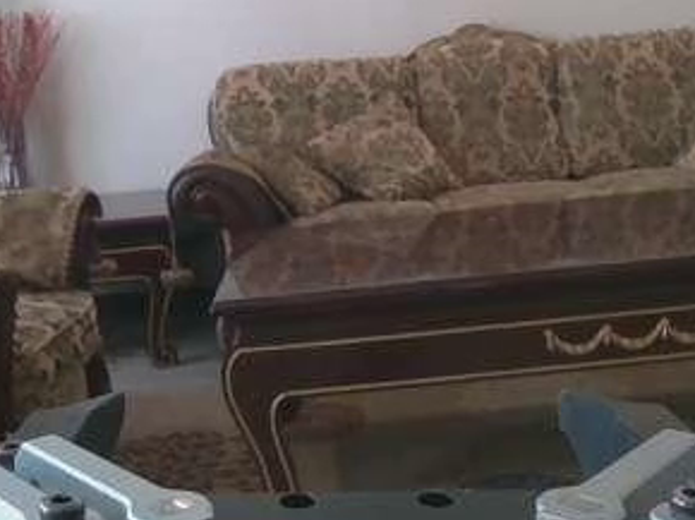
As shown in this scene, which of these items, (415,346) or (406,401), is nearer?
(415,346)

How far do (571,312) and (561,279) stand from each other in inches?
3.24

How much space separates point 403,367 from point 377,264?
0.233 m

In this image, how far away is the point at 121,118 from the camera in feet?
12.278

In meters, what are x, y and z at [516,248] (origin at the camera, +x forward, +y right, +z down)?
(1.985, 0.348, -0.026)

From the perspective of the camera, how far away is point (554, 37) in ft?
12.401

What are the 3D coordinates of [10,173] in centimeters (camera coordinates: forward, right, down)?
(356.1, -129.4, -33.0)

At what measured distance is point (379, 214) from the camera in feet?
9.799

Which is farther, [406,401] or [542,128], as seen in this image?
[542,128]

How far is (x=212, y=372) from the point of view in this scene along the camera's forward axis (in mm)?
3023

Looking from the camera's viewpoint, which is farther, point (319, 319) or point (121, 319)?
point (121, 319)

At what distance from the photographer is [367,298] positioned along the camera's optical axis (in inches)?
69.43

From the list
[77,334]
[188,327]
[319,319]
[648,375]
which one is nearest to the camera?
[319,319]

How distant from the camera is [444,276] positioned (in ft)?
5.836

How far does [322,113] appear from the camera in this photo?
136.02 inches

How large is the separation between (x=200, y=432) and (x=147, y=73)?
175.1 cm

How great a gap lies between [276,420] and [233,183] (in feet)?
4.034

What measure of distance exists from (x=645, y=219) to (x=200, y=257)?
4.663ft

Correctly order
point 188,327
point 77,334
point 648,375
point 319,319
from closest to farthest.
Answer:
point 319,319
point 77,334
point 648,375
point 188,327

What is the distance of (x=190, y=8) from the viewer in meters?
3.680

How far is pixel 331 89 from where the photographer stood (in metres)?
3.468

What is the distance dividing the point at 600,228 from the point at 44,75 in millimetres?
2459

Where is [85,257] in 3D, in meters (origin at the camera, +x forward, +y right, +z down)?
(2.382, -0.667, -0.006)
